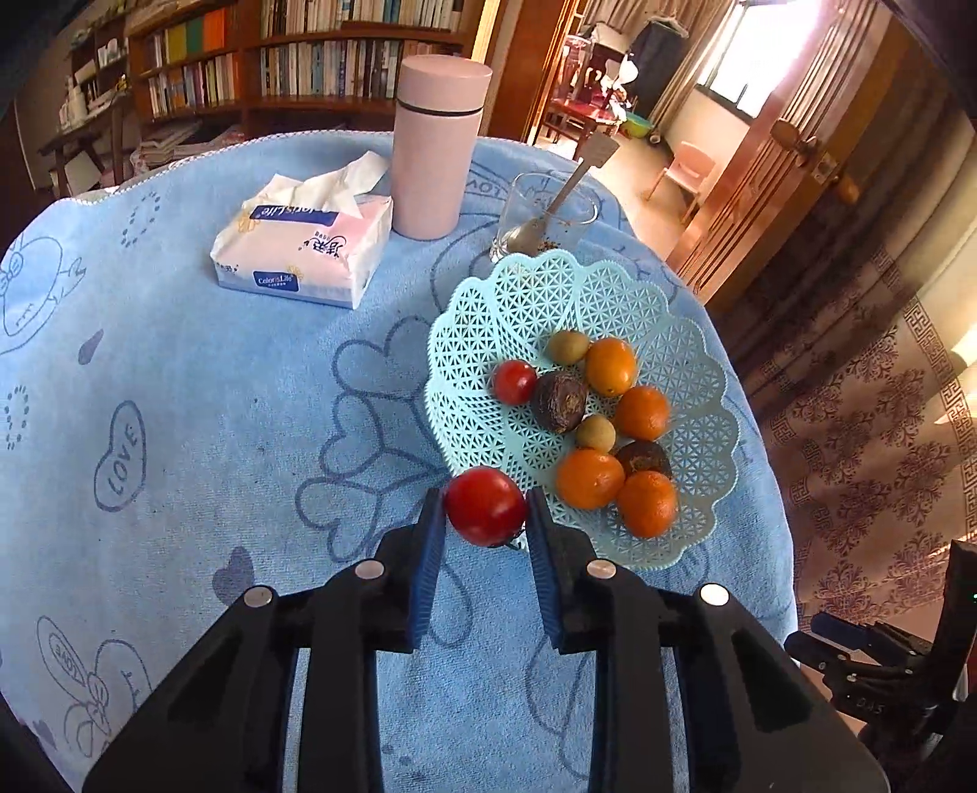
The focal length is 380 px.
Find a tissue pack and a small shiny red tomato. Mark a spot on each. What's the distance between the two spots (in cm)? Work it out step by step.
Tissue pack: pixel (303, 240), depth ≈ 21.6 cm
Small shiny red tomato: pixel (513, 381), depth ≈ 23.3 cm
Offset across the image ≈ 17.0 cm
Depth offset = 23.3 - 21.6 = 1.7 cm
Distance = sqrt(offset across the image^2 + depth offset^2) = sqrt(17.0^2 + 1.7^2) = 17.1 cm
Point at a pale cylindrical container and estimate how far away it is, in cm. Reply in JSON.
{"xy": [439, 89], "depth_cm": 17.7}
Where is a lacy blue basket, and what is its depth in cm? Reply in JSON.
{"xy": [507, 315], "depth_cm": 25.4}
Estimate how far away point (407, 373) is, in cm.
24.2
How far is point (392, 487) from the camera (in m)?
0.210
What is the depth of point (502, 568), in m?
0.202
